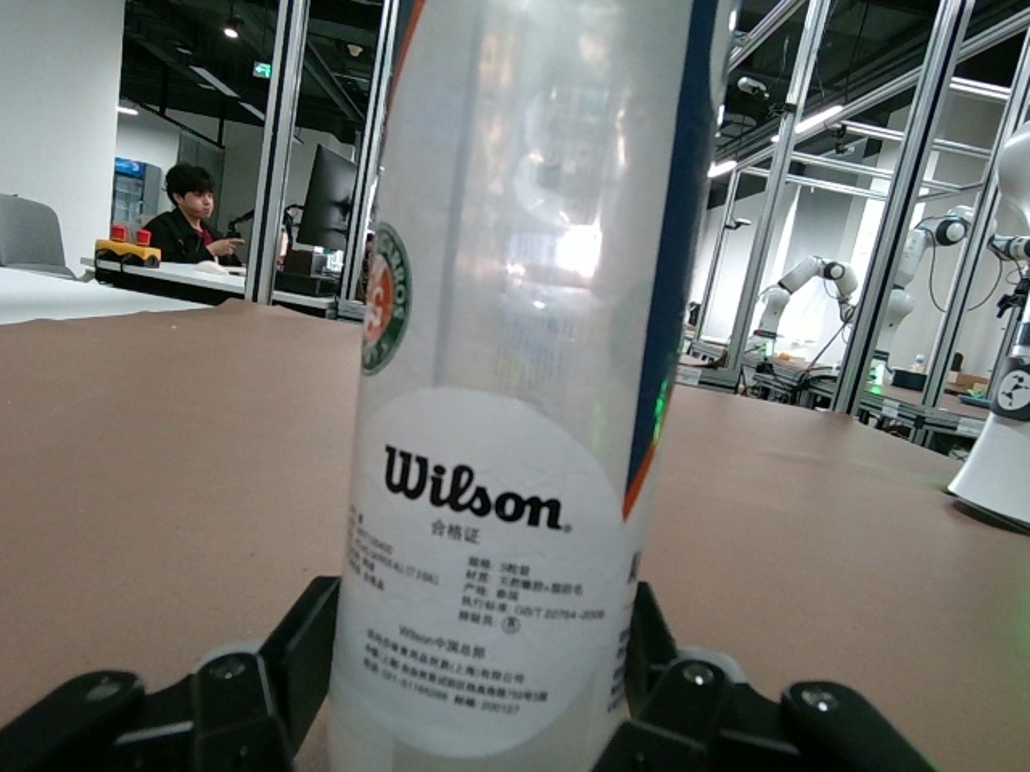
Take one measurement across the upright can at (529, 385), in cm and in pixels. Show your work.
Physical size ≈ 6.3 cm
Endpoints: (361, 371), (669, 397)
Size in the image = √((669 − 361)² + (397 − 371)²) = 309 px
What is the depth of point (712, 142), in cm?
12.2
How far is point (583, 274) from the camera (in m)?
0.11
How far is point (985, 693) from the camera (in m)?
0.26
